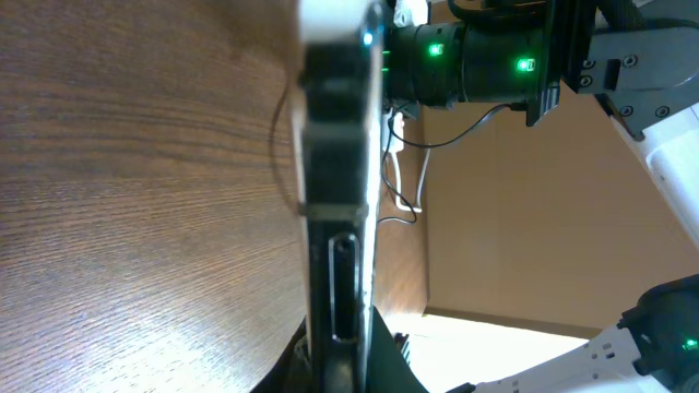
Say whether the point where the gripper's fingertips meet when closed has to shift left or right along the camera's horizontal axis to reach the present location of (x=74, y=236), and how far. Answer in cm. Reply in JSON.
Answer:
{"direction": "left", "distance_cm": 12.0}

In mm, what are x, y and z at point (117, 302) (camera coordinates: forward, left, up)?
(171, 114, -51)

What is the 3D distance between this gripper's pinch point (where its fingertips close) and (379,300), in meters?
0.487

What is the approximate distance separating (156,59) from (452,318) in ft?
3.018

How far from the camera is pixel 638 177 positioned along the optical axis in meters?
0.747

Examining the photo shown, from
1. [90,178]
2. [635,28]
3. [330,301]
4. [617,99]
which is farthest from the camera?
[617,99]

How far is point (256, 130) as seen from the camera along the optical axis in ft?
0.904

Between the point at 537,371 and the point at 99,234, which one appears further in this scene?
the point at 537,371

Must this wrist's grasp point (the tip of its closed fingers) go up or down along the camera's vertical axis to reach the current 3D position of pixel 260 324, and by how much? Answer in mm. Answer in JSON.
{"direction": "down", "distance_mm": 65}

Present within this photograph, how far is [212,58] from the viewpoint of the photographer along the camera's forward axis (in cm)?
23.4

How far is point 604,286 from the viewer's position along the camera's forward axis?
2.580 ft

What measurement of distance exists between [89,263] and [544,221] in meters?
0.878

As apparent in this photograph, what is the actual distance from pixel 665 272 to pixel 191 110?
0.949 m

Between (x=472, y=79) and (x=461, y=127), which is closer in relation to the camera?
(x=472, y=79)

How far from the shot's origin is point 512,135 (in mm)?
843

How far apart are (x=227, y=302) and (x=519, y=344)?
2.726 feet

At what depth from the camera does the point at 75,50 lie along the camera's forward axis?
0.513 feet

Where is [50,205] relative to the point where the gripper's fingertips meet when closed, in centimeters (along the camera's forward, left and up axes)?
(5.1, 12.4, 3.0)

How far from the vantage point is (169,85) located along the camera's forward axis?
202mm

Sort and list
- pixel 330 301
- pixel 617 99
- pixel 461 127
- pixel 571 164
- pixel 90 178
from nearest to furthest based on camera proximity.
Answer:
pixel 330 301, pixel 90 178, pixel 617 99, pixel 571 164, pixel 461 127

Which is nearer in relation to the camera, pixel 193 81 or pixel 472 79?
pixel 193 81

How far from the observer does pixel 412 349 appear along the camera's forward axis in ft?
2.526

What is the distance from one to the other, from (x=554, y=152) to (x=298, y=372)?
0.895 m

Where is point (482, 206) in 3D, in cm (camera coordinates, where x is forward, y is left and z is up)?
(88.1, -32.8, -2.3)

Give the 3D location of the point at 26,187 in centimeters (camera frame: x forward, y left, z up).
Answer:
(13.9, 12.8, 0.4)

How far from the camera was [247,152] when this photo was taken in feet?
0.870

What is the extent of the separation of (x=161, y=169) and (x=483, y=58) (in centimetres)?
21.2
